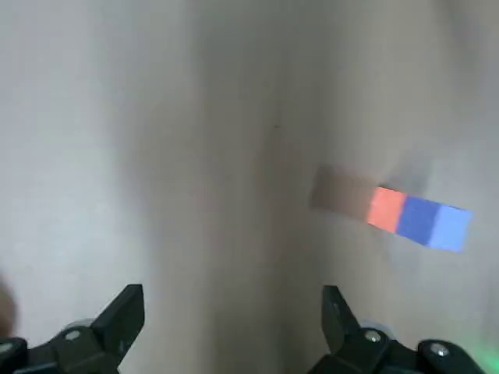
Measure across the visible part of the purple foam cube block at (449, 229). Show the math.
Actual span ≈ 5.7 cm
Endpoints: (444, 248), (456, 208)
Span in pixels = sqrt((456 - 444)^2 + (248 - 208)^2) = 42 px
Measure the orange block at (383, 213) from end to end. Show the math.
Actual span ≈ 6.2 cm
Endpoints: (379, 227), (391, 190)
Span in pixels = sqrt((391 - 379)^2 + (227 - 190)^2) = 39 px
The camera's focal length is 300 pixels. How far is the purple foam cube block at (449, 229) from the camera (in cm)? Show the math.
Depth = focal length * actual span / span in pixels = 300 * 5.7 / 42 = 40.7 cm
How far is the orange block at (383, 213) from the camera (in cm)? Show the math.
Depth = focal length * actual span / span in pixels = 300 * 6.2 / 39 = 47.7 cm
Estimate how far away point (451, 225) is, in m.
0.402
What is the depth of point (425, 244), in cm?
40.2
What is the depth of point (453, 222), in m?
0.401
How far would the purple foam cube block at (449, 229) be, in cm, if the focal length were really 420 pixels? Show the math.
Depth = focal length * actual span / span in pixels = 420 * 5.7 / 42 = 57.0 cm
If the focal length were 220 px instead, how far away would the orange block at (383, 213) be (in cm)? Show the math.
Depth = focal length * actual span / span in pixels = 220 * 6.2 / 39 = 35.0 cm
